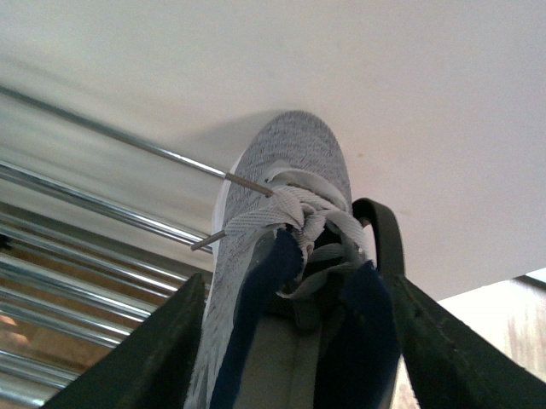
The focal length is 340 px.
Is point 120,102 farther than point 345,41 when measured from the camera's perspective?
Yes

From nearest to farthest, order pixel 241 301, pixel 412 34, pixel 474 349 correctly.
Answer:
pixel 474 349 → pixel 241 301 → pixel 412 34

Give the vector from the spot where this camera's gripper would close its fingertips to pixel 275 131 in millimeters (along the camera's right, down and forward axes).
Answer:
(-6, -76, 137)

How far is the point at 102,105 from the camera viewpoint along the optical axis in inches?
11.41

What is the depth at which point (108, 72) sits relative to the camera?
0.262m

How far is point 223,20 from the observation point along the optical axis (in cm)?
21.3

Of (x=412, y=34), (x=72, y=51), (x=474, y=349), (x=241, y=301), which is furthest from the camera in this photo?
(x=72, y=51)

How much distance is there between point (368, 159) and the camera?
11.18 inches

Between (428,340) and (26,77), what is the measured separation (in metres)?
0.347

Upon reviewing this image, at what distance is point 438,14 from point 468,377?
19.3 centimetres

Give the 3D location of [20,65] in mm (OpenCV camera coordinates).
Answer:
(-205, -116, 272)

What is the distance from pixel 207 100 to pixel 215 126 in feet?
0.082

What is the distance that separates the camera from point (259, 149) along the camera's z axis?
232 millimetres

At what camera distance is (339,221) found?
0.483 ft

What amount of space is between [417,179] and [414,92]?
90 millimetres

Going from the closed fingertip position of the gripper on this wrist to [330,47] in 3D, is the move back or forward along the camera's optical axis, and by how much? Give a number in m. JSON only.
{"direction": "forward", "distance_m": 0.113}

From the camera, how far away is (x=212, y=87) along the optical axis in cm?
25.6

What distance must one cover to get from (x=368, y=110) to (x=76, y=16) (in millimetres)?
212

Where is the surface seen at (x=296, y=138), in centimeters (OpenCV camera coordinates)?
(1.6, -4.7, 22.7)

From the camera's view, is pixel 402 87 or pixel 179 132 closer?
pixel 402 87

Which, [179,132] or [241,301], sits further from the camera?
[179,132]

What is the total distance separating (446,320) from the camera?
0.246 ft

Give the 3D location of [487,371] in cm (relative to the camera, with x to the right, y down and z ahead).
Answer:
(4.0, 3.1, 6.3)

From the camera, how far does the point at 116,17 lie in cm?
22.5

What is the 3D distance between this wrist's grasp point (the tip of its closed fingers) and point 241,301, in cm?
2.2

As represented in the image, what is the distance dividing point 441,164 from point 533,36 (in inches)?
4.20

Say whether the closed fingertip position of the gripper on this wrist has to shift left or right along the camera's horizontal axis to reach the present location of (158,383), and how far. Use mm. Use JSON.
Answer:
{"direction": "left", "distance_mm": 32}
